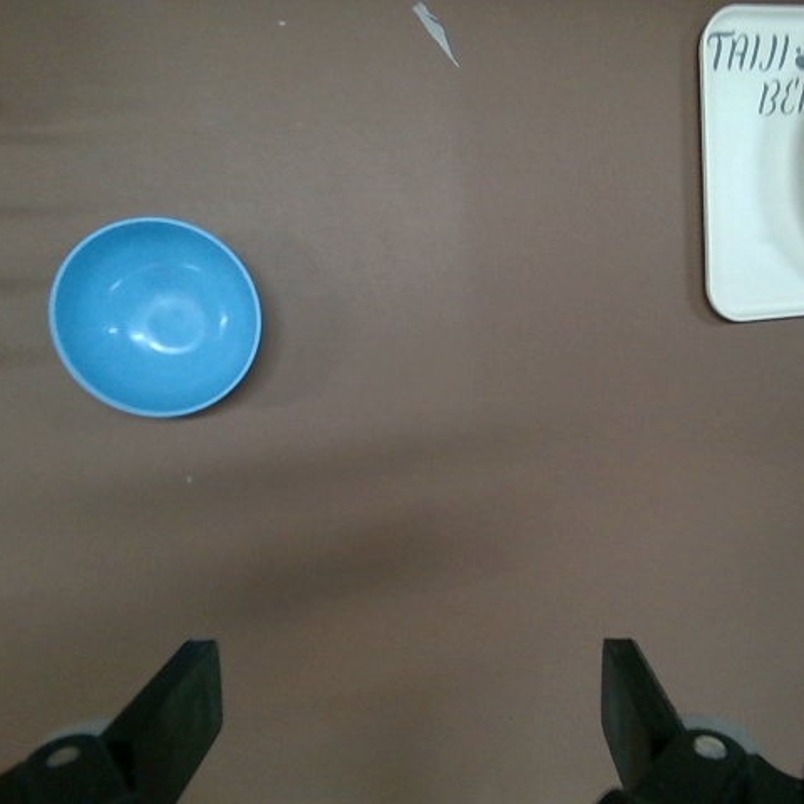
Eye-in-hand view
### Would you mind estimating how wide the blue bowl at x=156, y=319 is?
It's about 13.6cm across.

